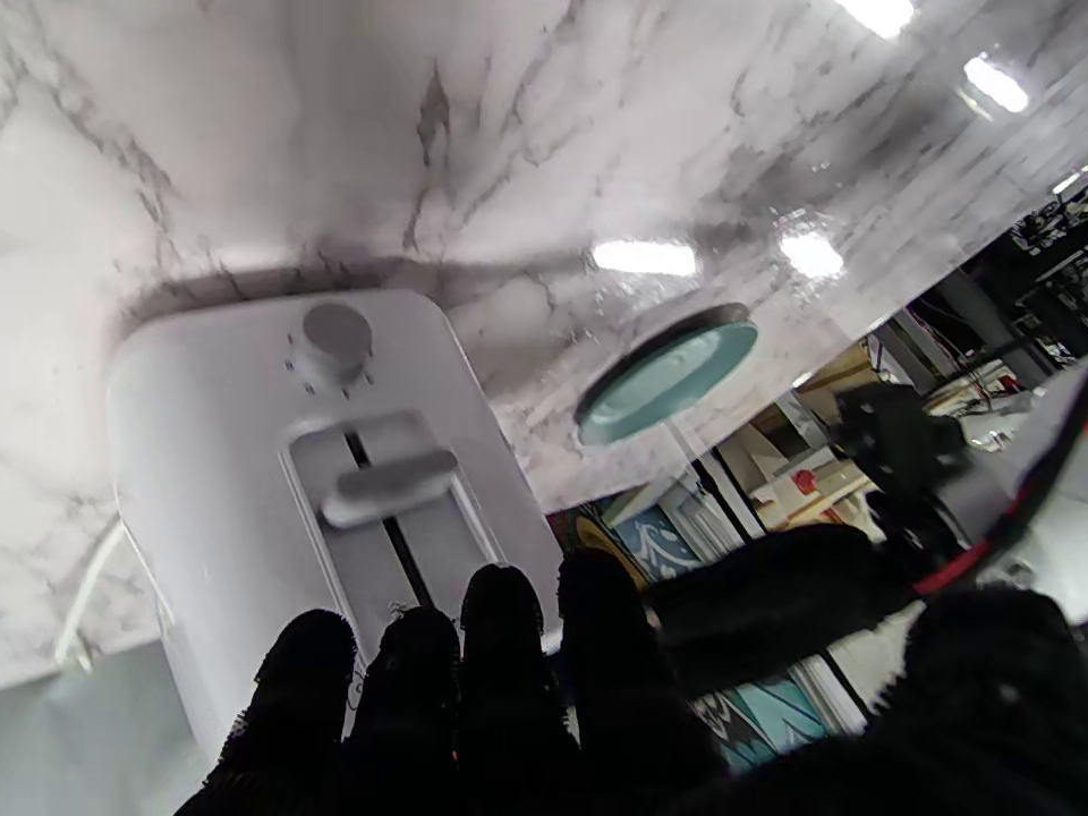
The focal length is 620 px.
Operator: Depth reading at the round knob?
Options: 2.3 cm | 10.3 cm | 4.9 cm | 21.5 cm
Robot: 21.5 cm
Operator: Give your best guess for how wide the round knob is.
Options: 4.9 cm | 2.3 cm | 1.1 cm
Robot: 2.3 cm
